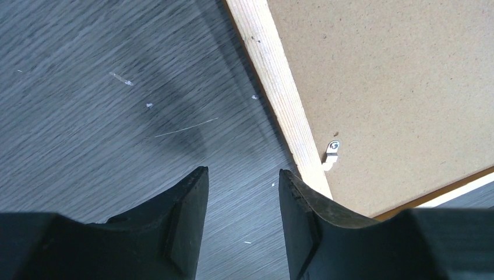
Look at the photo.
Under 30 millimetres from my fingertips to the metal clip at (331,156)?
no

